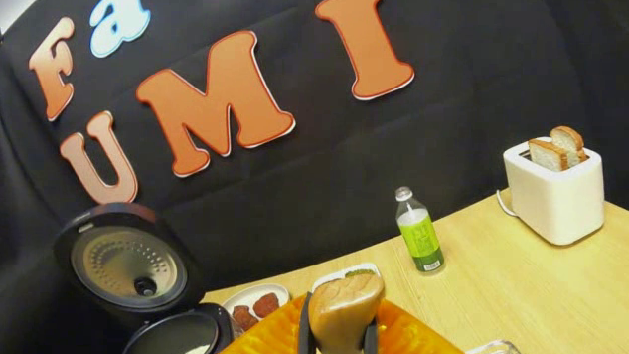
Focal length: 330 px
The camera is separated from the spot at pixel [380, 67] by 72 centimetres.
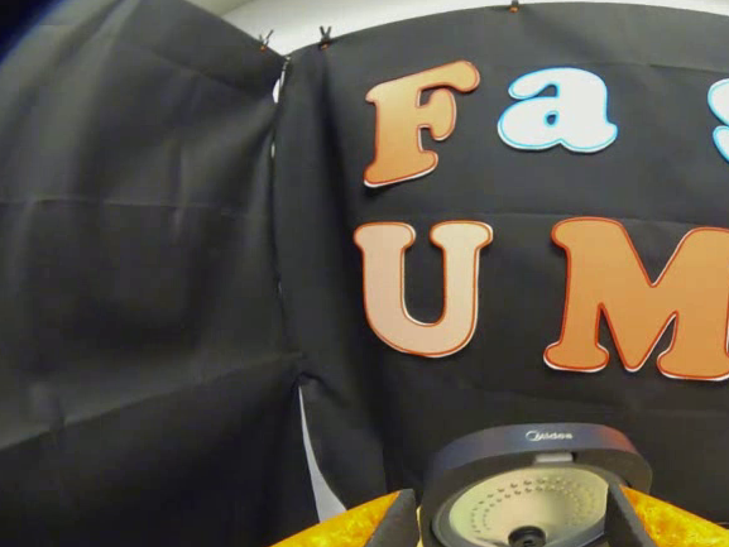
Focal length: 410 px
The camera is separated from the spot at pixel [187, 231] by 83 centimetres.
